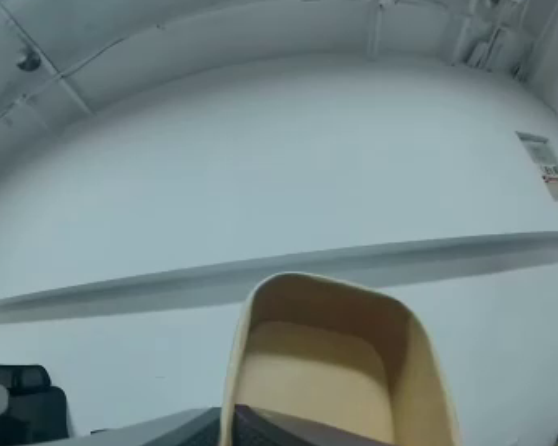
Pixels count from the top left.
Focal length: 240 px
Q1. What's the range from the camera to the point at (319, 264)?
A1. About 120.5 cm

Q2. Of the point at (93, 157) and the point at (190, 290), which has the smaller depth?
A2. The point at (190, 290)

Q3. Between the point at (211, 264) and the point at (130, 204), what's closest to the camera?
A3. The point at (211, 264)

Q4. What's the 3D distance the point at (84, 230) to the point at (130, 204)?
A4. About 33.8 cm

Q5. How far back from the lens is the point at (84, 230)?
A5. About 119.7 cm

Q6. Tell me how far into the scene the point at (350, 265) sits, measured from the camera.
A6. About 119.9 cm

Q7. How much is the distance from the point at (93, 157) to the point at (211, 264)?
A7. About 130.2 cm

